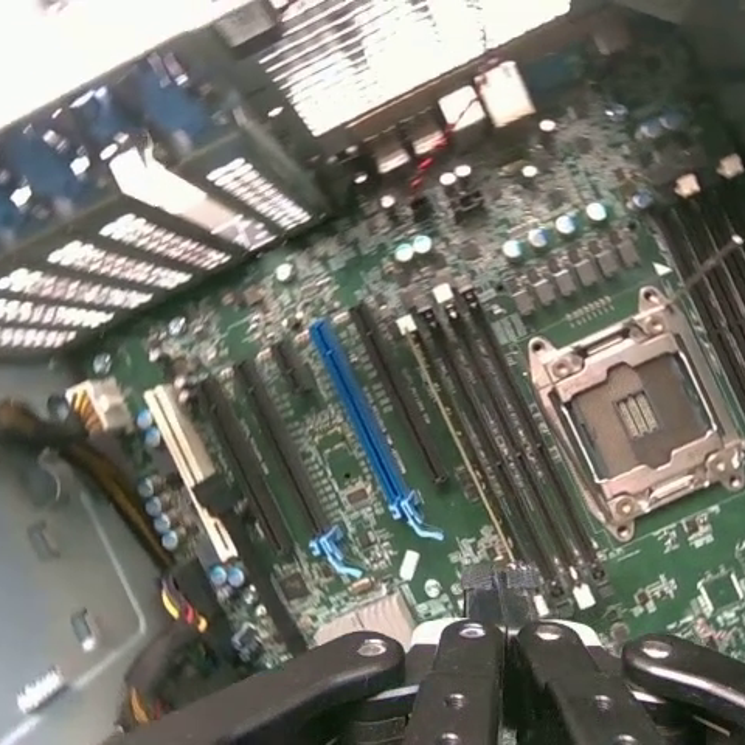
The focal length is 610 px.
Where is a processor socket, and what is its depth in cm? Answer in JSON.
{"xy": [632, 402], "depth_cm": 28.1}
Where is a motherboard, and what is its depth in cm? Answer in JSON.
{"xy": [545, 360], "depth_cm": 28.0}
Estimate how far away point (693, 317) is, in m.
0.279
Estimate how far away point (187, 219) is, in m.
0.220
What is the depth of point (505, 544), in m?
0.285
